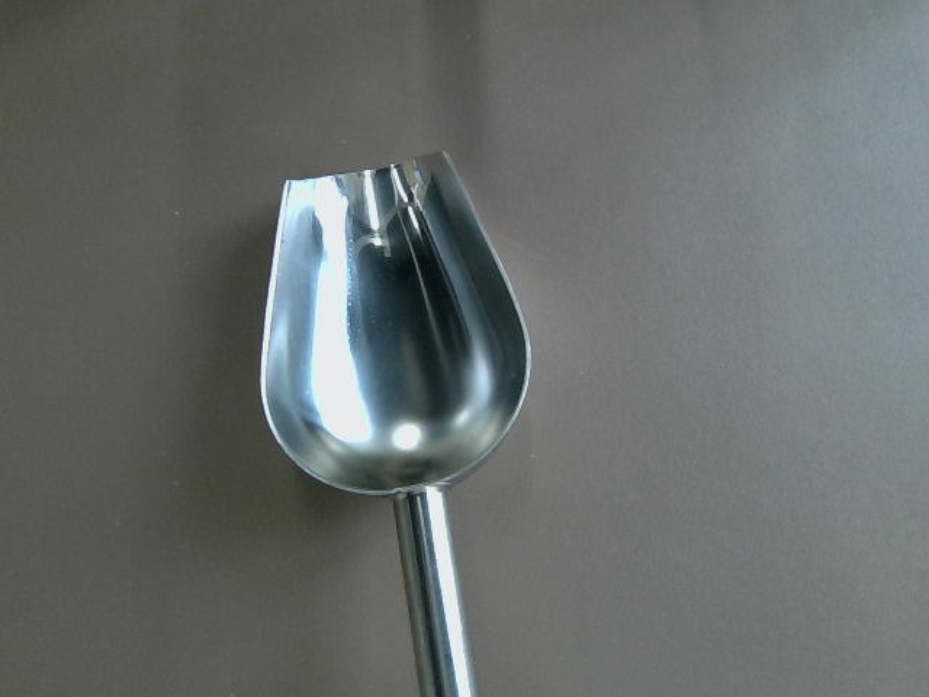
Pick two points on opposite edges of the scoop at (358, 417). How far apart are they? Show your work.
True span ≈ 8.3 cm
Opposite edges: (264, 409), (506, 431)
Span in the image = √((506 - 264)² + (431 - 409)²) = 243 px
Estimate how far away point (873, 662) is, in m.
0.248
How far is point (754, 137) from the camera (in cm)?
29.0
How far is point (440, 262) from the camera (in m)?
0.265
